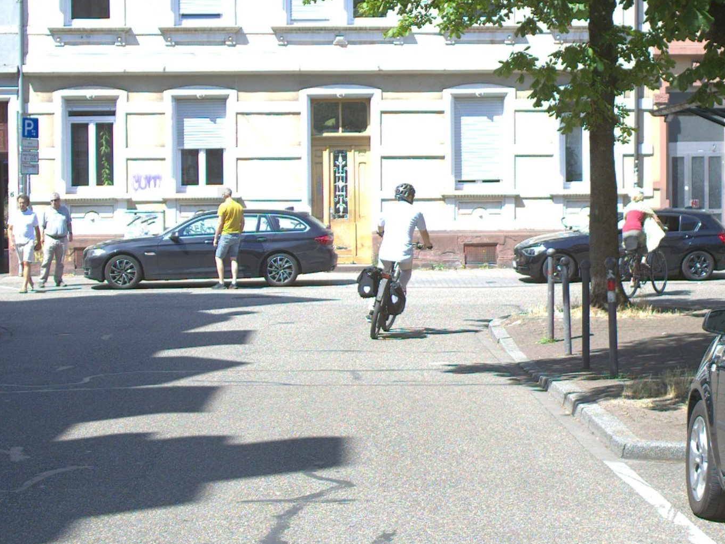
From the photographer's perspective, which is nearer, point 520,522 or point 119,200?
point 520,522

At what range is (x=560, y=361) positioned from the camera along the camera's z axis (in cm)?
1844

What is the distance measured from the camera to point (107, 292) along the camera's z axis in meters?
31.9

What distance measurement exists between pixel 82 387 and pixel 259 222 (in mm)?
18012

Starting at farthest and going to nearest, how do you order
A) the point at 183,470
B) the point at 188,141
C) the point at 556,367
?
the point at 188,141 > the point at 556,367 > the point at 183,470

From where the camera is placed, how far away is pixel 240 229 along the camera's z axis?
34262 mm

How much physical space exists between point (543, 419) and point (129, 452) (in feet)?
11.2

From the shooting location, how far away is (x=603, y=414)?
1348cm

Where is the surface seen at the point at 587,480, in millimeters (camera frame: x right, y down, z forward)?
(1346, 1235, 10934)

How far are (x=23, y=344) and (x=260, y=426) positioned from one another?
9004mm

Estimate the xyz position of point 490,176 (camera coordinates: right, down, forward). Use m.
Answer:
(2.78, -2.07, 39.80)

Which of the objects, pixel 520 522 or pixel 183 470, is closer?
pixel 520 522

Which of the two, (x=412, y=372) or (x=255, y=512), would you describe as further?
(x=412, y=372)

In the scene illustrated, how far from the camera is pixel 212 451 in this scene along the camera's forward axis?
1198 centimetres

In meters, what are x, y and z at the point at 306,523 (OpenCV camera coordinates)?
(-0.28, 1.27, 9.31)

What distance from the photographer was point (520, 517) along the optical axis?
955cm

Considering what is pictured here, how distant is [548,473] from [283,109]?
2887 centimetres

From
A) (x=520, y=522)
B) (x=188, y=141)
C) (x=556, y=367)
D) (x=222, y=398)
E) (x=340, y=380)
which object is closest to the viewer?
(x=520, y=522)

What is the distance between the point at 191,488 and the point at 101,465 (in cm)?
111

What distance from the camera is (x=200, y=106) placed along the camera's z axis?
130 feet

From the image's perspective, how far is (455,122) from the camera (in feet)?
130

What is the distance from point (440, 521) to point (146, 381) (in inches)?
308

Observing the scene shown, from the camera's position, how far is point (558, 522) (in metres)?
9.36
